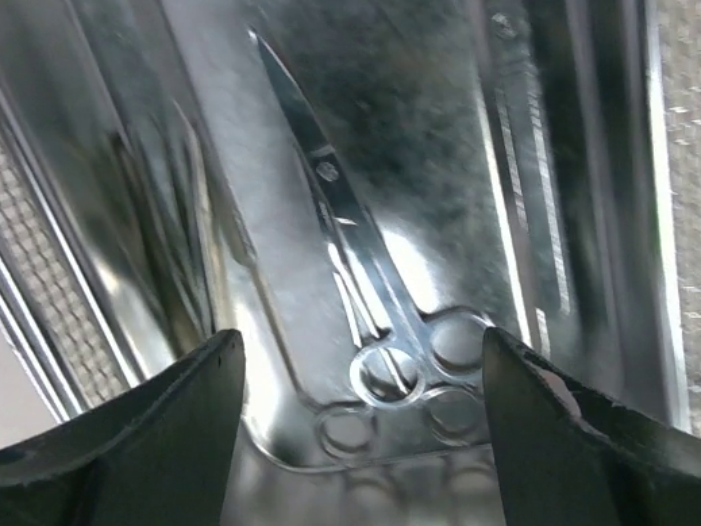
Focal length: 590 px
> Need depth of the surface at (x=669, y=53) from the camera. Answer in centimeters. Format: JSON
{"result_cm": 16.6}
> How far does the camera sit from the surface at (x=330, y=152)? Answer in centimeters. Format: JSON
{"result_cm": 18.9}
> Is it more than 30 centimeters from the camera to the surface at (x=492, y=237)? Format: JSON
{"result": false}
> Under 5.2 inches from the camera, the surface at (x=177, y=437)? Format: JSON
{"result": true}
